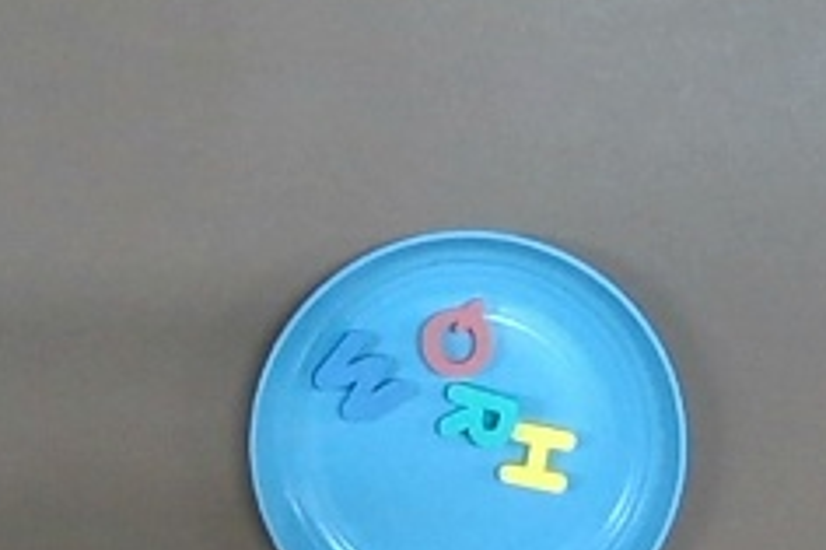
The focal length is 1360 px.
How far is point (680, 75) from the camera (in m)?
0.611
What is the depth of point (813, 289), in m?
0.626
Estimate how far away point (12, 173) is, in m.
0.613
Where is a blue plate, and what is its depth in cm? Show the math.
Position in the image: (470, 411)
Edges: (250, 444), (684, 444)
Span in the image = 684 - 250 = 434 px
Physical span ≈ 19.6 cm
Depth = focal length · physical span / span in the image = 1360 · 19.6 / 434 = 61.4 cm
